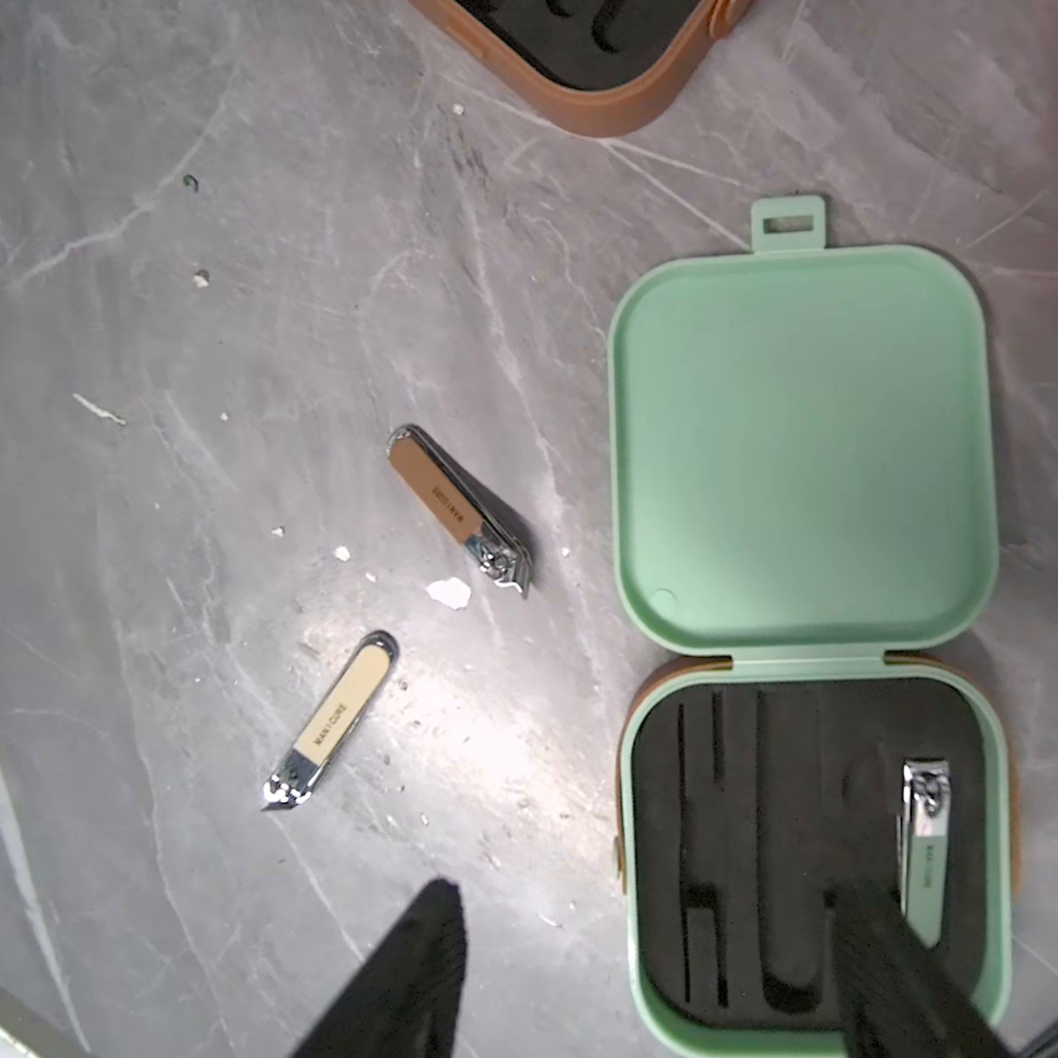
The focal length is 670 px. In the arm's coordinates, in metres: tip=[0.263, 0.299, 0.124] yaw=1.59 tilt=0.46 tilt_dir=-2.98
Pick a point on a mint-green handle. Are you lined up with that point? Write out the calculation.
Mint-green handle: at (795, 208)
Spot straight below the gripper: (639, 729)
Offset right in the image ~ 0.044 m
Offset up in the image ~ 0.141 m
Image right, in the arm's axes = (cos(yaw), sin(yaw)) = (cos(1.59), sin(1.59)) = (-0.019, 1.000)
Image up, in the arm's axes = (-sin(yaw), cos(yaw)) = (-1.000, -0.019)
Move = offset right * image right + offset up * image up = 0.044 * (-0.019, 1.000) + 0.141 * (-1.000, -0.019) = (-0.142, 0.041) m
New position = tip + move = (0.263, 0.299) + (-0.142, 0.041) = (0.121, 0.340) m
Distance to move = sqrt((-0.142)**2 + 0.041**2) = 0.148 m
Lined up (within 0.02 m)? 0.148 >= 0.02, so no
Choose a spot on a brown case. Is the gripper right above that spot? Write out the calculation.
Brown case: at (595, 112)
Spot straight below the gripper: (639, 729)
Offset right in the image ~ -0.014 m
Offset up in the image ~ 0.161 m
Image right, in the arm's axes = (cos(yaw), sin(yaw)) = (cos(1.59), sin(1.59)) = (-0.019, 1.000)
Image up, in the arm's axes = (-sin(yaw), cos(yaw)) = (-1.000, -0.019)
Move = offset right * image right + offset up * image up = -0.014 * (-0.019, 1.000) + 0.161 * (-1.000, -0.019) = (-0.161, -0.017) m
New position = tip + move = (0.263, 0.299) + (-0.161, -0.017) = (0.102, 0.282) m
Distance to move = sqrt((-0.161)**2 + (-0.017)**2) = 0.162 m
Lined up (within 0.02 m)? 0.162 >= 0.02, so no
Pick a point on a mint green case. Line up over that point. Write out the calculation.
Mint green case: at (802, 404)
Spot straight below the gripper: (639, 729)
Offset right in the image ~ 0.048 m
Offset up in the image ~ 0.089 m
Image right, in the arm's axes = (cos(yaw), sin(yaw)) = (cos(1.59), sin(1.59)) = (-0.019, 1.000)
Image up, in the arm's axes = (-sin(yaw), cos(yaw)) = (-1.000, -0.019)
Move = offset right * image right + offset up * image up = 0.048 * (-0.019, 1.000) + 0.089 * (-1.000, -0.019) = (-0.090, 0.046) m
New position = tip + move = (0.263, 0.299) + (-0.090, 0.046) = (0.173, 0.345) m
Distance to move = sqrt((-0.090)**2 + 0.046**2) = 0.101 m
Lined up before moving (within 0.02 m)? 0.101 >= 0.02, so no
